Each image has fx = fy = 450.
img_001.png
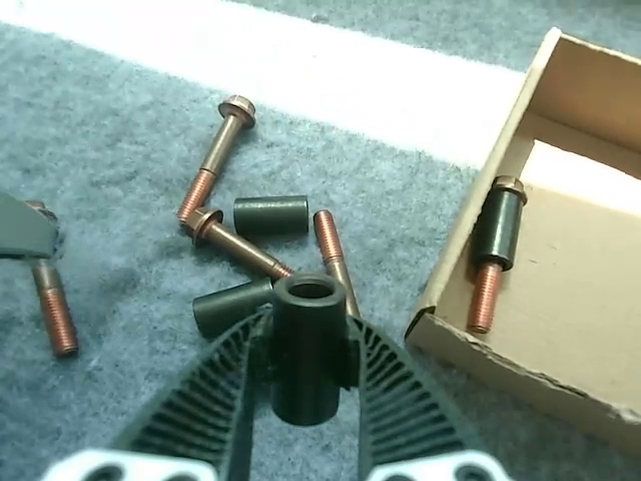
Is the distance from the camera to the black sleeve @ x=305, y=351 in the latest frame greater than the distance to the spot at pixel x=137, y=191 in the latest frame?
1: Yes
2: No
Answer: 2
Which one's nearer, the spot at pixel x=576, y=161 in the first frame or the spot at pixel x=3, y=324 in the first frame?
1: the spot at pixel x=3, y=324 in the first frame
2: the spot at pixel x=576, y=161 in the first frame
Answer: 1
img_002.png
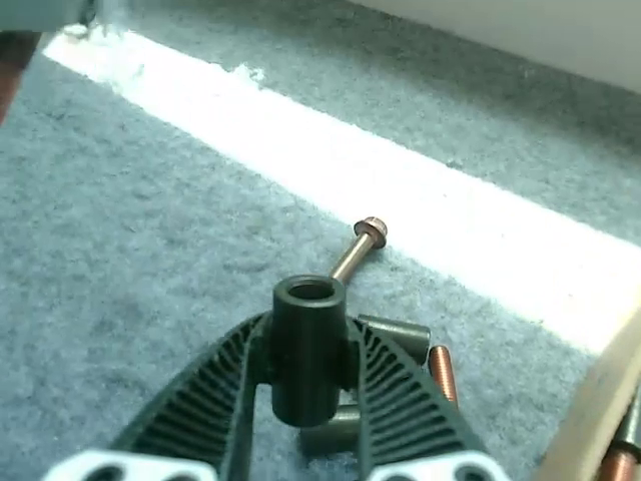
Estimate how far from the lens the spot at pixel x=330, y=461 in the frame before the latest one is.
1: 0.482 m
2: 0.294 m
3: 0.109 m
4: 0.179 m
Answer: 4
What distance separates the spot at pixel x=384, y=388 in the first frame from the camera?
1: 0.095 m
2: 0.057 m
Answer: 1
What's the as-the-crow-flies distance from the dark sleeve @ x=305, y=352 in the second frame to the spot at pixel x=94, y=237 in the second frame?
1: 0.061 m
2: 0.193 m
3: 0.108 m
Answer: 2
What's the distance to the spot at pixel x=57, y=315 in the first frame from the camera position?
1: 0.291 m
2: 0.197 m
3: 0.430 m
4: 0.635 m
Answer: 2
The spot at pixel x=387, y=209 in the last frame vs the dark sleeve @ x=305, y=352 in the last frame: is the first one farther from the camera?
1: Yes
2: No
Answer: 1
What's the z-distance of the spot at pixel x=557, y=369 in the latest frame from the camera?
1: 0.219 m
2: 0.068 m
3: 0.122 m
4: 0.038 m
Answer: 1
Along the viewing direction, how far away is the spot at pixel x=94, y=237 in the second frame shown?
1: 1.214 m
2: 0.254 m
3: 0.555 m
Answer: 2
